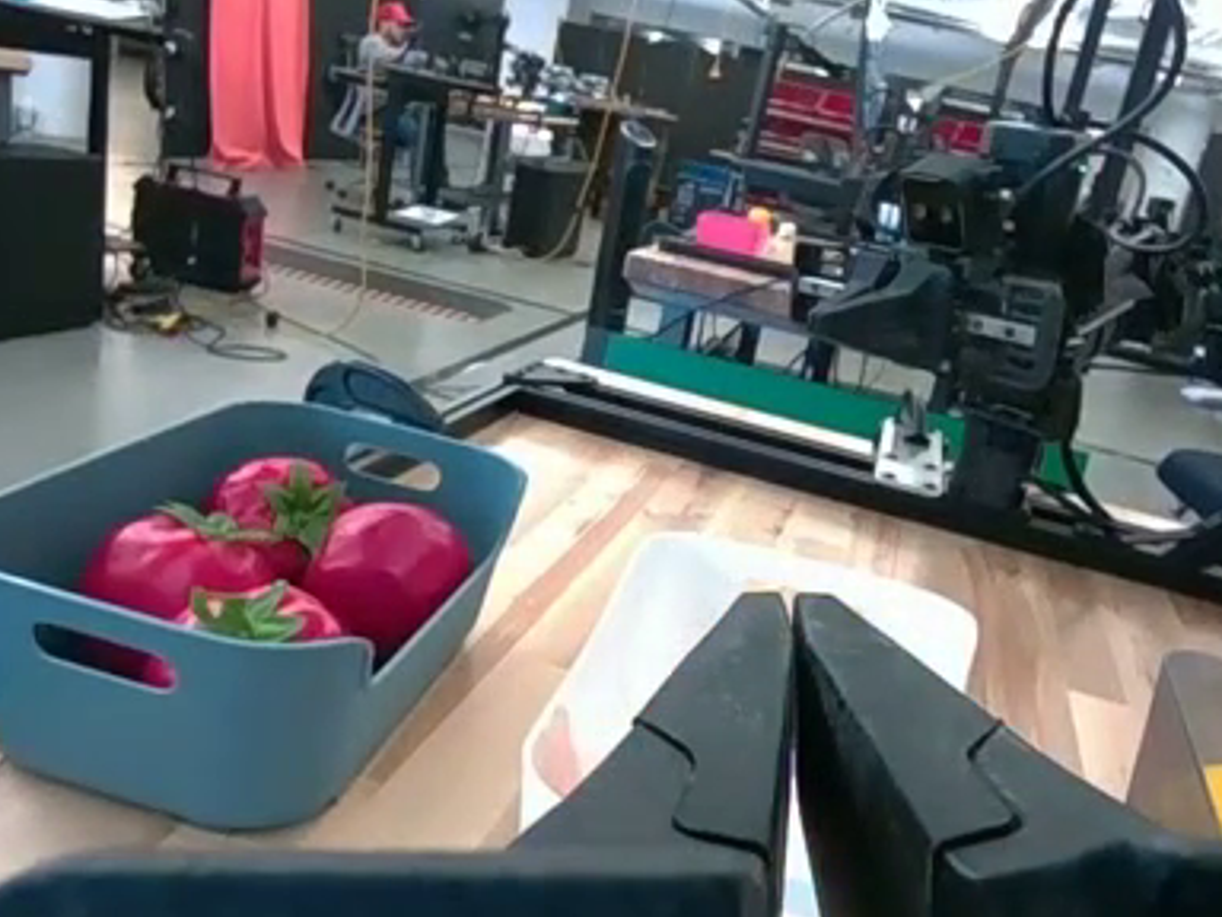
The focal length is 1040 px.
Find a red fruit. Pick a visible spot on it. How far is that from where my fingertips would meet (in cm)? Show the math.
Where the fingertips would meet: pixel (799, 648), depth ~ 11.0 cm
Red fruit: pixel (389, 568), depth ~ 41.0 cm
Ahead = object depth - fingertip depth = 41.0 - 11.0 = 30.0 cm
Right of the fingertips ~ -13.5 cm
Down from the fingertips ~ 2.1 cm
Straight-line distance = sqrt(ahead**2 + right**2 + down**2) = sqrt(30.0**2 + (-13.5)**2 + 2.1**2) = 33.0 cm
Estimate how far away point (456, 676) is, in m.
0.445
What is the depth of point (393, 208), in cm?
524.9
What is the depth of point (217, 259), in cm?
414.8
